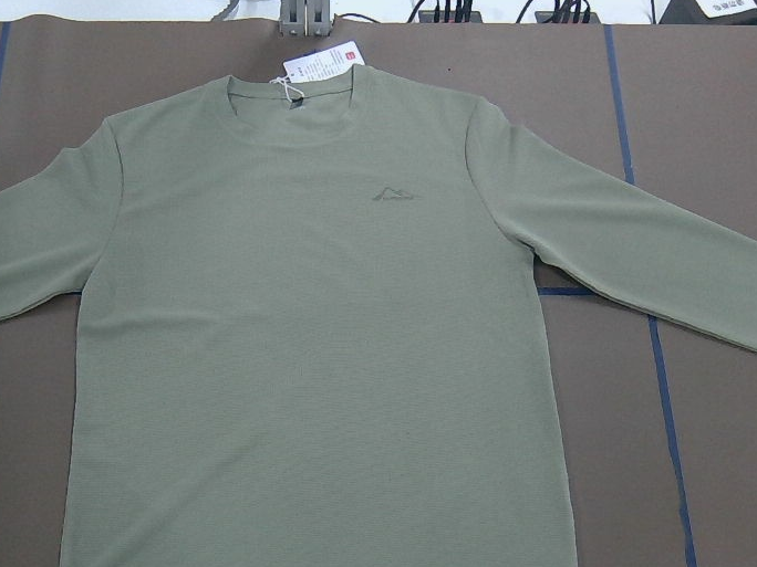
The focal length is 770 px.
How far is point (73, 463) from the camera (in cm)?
81.8
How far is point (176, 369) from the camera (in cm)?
85.8
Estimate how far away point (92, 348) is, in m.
0.866
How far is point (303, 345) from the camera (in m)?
0.869
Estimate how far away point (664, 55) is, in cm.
102.6
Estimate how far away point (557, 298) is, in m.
0.899
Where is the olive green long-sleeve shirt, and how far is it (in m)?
(311, 392), 0.850 m
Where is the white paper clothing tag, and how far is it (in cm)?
(340, 58), 102.0 cm
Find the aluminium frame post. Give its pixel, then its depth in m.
(303, 11), 0.990 m
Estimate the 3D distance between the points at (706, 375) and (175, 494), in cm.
59.7
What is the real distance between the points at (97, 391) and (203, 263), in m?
0.192
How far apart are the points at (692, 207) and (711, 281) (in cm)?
10.3
